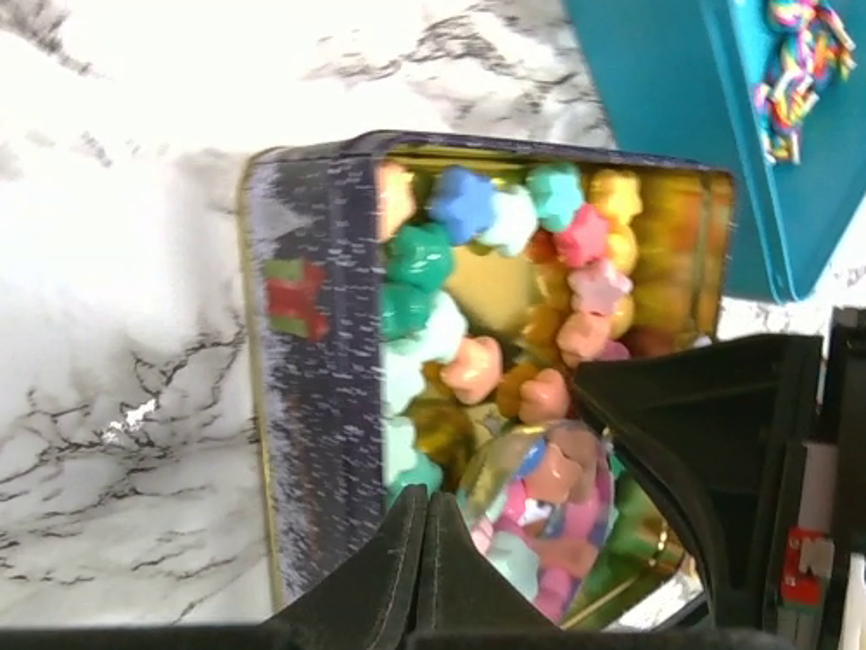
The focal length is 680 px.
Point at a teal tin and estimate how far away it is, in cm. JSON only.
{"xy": [676, 64], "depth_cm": 23.2}
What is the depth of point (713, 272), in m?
0.26
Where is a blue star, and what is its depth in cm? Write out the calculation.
Position in the image: (462, 204)
Edges: (461, 166), (461, 244)
Apparent size = 244 − 166 = 78 px
True size ≈ 2.3 cm
Depth = focal length × true size ÷ apparent size = 680 × 2.3 ÷ 78 = 20.1 cm
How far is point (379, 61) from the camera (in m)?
0.20
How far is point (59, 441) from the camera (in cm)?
16.2
